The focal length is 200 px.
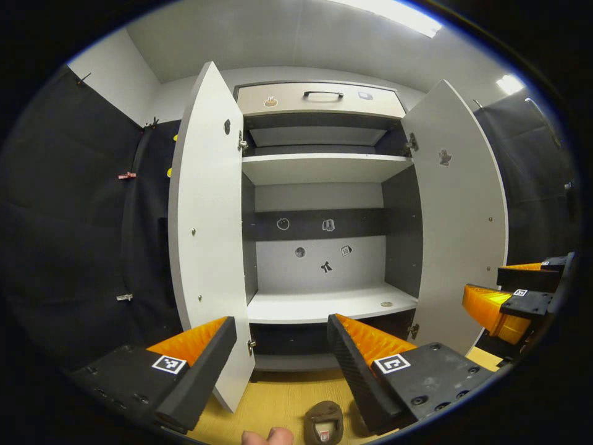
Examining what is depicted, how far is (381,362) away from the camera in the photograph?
6.3cm

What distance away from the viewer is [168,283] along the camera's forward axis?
833mm

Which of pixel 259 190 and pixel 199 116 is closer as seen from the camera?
pixel 199 116

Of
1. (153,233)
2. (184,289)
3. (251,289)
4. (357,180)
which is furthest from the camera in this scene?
(153,233)

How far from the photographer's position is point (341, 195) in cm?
72.8

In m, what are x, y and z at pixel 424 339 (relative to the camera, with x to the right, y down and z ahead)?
(0.334, 0.329, 0.337)

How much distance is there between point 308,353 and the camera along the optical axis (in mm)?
479

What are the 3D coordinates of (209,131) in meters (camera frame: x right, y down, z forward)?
(-0.139, -0.170, 0.269)

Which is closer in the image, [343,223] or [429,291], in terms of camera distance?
[429,291]

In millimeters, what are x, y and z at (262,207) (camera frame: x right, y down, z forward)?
(-124, -61, 719)

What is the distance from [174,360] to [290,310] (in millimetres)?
457

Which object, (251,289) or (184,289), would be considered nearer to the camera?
(184,289)

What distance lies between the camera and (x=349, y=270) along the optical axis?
707 mm

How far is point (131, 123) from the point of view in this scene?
2.313 ft

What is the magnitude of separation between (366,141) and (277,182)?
0.394 metres

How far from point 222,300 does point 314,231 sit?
475 mm

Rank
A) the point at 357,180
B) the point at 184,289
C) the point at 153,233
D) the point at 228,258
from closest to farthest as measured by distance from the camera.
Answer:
the point at 184,289
the point at 228,258
the point at 357,180
the point at 153,233

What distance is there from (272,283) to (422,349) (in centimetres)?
67.8

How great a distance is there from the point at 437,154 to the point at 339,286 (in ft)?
1.906

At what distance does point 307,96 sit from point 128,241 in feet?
3.548

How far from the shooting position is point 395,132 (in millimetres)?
520

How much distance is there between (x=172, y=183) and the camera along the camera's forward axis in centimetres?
19.3

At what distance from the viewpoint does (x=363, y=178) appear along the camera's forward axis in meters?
0.659
